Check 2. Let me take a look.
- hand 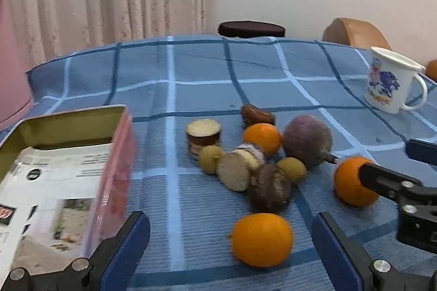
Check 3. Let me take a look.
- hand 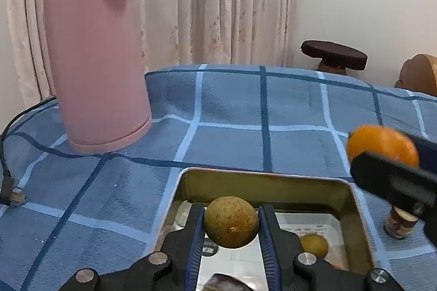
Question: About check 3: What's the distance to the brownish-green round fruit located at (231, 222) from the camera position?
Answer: roughly 10.3 cm

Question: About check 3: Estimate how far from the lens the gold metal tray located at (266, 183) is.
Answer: roughly 20.9 cm

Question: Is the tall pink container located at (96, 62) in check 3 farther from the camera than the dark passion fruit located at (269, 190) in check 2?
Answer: yes

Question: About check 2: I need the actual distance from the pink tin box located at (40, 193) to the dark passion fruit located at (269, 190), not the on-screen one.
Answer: roughly 21.5 cm

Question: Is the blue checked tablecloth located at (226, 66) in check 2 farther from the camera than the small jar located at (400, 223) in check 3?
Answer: yes

